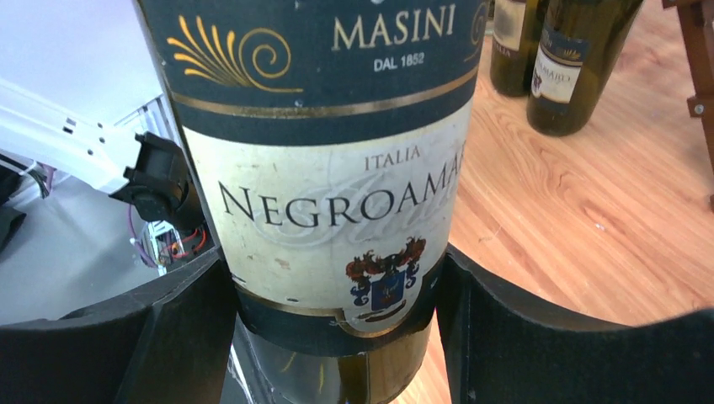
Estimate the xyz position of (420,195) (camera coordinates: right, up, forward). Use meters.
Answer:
(0.015, 0.001, 0.080)

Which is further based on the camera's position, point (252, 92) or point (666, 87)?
point (666, 87)

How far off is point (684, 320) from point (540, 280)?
386mm

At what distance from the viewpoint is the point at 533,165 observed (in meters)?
0.438

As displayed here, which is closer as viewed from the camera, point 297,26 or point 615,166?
point 297,26

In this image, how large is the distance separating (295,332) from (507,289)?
5.7 cm

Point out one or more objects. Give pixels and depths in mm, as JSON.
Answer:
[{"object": "label", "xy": [338, 168], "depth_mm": 68}]

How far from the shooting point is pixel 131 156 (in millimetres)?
397

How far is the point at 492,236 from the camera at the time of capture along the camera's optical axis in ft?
1.357

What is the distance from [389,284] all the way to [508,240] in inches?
14.06

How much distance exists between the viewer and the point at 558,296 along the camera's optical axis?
369 mm

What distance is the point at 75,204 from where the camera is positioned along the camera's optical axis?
62.3 centimetres

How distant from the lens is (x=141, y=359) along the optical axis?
7.2 centimetres

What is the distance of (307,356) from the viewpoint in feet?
0.344

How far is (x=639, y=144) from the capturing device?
0.416 meters

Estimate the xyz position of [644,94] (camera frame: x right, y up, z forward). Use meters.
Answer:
(0.358, 0.130, 0.441)

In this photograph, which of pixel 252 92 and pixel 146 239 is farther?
pixel 146 239

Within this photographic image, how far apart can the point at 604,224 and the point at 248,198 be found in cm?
43.0
